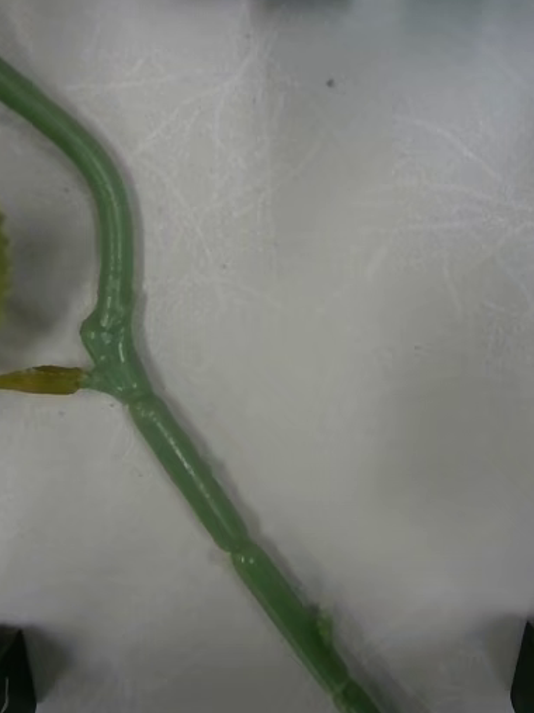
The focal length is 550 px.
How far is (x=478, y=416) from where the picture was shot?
0.293 feet

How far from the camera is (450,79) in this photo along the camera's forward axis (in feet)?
0.253

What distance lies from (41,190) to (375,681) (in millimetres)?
103

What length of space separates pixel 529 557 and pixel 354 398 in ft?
0.144

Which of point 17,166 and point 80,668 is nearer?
point 17,166

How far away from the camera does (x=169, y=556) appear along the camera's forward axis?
0.095 metres

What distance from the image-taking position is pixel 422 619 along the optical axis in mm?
99

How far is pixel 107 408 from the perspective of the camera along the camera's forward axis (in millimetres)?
89

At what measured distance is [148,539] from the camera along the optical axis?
0.094 meters

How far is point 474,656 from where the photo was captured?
0.101 m

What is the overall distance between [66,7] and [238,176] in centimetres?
3.2

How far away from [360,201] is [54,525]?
7.3cm

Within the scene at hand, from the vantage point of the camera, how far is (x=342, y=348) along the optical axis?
3.40 inches

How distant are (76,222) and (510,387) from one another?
72mm

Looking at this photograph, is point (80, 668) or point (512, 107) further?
point (80, 668)

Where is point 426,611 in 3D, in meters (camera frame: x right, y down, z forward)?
(0.029, 0.046, 0.098)

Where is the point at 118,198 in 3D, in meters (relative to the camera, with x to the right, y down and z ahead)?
(-0.021, -0.023, 0.080)

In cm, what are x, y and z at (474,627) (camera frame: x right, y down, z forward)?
(3.8, 5.0, 9.9)

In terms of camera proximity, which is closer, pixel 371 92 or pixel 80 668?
pixel 371 92

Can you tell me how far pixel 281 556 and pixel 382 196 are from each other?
0.062 m

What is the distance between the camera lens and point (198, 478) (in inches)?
3.54
